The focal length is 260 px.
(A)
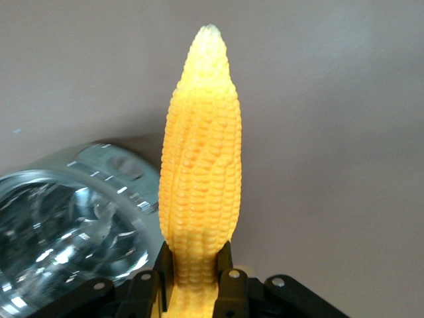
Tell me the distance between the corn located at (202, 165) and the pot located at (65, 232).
Around 0.333 metres.

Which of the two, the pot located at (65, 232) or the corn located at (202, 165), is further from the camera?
The pot, by depth.

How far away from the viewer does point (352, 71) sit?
Its depth is about 0.335 metres.

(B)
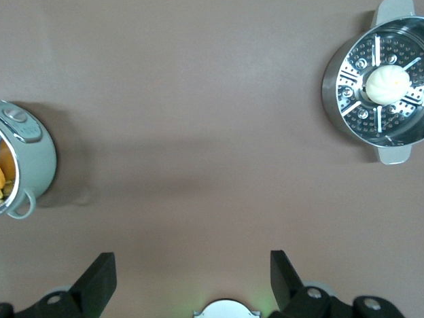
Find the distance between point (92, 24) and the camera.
It's roughly 0.564 metres from the lens.

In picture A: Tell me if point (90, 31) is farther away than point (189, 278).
yes

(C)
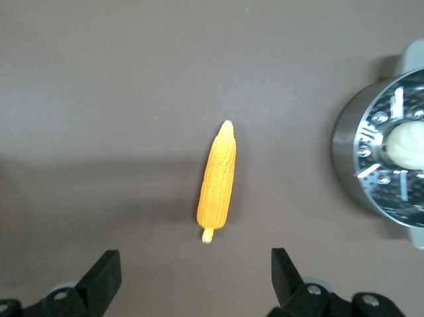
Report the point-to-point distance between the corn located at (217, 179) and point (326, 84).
The distance is about 0.243 metres.

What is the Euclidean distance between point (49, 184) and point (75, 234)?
0.103 metres or so.

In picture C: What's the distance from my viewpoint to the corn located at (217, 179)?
About 0.404 metres from the camera.

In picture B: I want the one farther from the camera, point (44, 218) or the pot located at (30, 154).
That would be point (44, 218).

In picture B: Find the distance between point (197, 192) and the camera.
Point (197, 192) sits about 0.640 metres away.

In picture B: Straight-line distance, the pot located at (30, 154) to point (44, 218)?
About 0.229 metres.

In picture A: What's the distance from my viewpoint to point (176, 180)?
It's roughly 0.134 metres from the lens.

